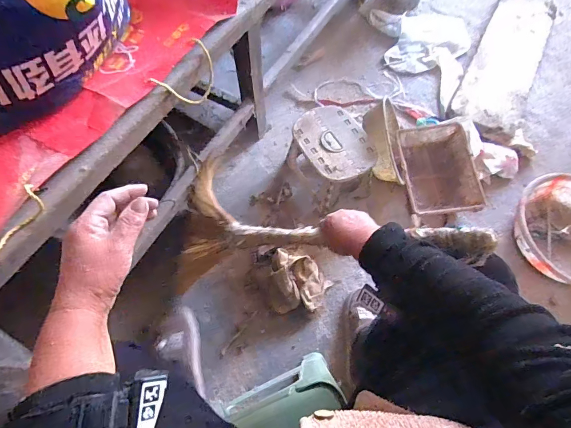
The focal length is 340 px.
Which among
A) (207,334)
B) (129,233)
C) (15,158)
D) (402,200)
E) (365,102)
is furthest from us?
(365,102)

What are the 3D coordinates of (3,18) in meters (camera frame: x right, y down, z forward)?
(-0.401, -0.279, 0.505)

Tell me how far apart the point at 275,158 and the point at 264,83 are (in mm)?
252

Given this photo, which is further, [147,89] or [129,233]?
[147,89]

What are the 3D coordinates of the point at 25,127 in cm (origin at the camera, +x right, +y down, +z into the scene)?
(-46.1, -15.4, 62.9)

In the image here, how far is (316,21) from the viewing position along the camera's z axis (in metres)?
1.365

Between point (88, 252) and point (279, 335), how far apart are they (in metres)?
0.721

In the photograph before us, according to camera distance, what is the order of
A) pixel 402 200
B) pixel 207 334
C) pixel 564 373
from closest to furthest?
1. pixel 564 373
2. pixel 207 334
3. pixel 402 200

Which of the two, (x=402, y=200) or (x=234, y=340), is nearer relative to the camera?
(x=234, y=340)

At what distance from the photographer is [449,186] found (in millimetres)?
1170

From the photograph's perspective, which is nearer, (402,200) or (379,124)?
(379,124)

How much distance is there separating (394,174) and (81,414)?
95.4 cm

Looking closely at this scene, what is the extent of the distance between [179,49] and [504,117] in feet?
4.223

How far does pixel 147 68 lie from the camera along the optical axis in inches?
27.15

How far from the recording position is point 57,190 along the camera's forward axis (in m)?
0.557

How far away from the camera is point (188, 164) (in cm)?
97.5

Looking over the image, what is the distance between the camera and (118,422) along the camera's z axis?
1.034 ft

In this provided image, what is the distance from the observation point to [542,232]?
3.627 feet

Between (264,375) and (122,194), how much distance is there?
2.354 ft

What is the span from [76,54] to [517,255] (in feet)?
4.279

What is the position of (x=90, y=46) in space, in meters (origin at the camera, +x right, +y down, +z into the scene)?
(-0.336, -0.289, 0.605)

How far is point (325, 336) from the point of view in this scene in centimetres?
96.3

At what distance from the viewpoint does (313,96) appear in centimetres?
141.2
